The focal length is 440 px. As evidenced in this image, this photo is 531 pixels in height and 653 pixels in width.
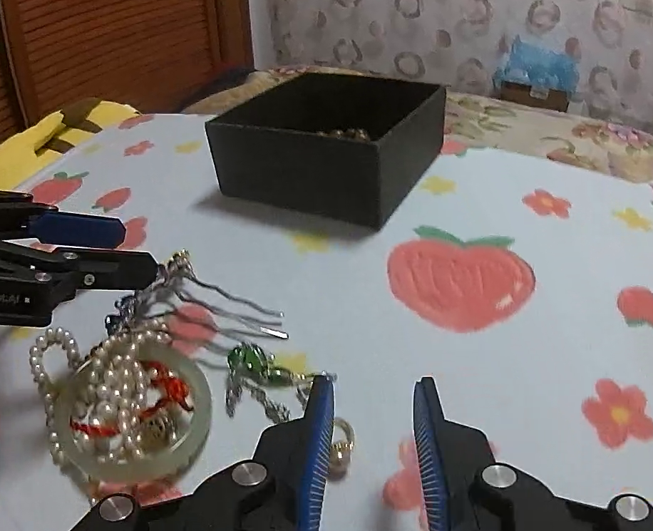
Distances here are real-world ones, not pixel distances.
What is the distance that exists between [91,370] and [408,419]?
0.140 m

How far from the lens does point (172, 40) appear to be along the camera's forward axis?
1129mm

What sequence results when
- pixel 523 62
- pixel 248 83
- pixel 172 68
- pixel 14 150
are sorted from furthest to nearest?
pixel 523 62 → pixel 248 83 → pixel 172 68 → pixel 14 150

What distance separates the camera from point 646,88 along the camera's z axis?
146.9 centimetres

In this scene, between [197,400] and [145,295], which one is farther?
[145,295]

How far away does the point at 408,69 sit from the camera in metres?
2.012

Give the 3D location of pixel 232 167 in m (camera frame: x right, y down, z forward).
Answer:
(-0.064, -0.067, 0.289)

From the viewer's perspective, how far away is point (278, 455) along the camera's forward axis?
0.086m

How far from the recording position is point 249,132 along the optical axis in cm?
26.2

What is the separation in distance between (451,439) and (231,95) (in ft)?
4.264

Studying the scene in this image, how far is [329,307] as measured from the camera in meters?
0.216

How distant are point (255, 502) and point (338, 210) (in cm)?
21.1

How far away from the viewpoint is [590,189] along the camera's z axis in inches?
11.17

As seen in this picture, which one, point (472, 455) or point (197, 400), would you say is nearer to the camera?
point (472, 455)

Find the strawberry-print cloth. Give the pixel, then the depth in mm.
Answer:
[517,232], 249 mm

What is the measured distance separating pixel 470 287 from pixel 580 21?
1.992 m

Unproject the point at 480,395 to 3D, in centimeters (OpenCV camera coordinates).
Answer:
(6.3, 5.3, 16.7)

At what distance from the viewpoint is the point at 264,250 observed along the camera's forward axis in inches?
10.14

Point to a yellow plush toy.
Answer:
[47,139]
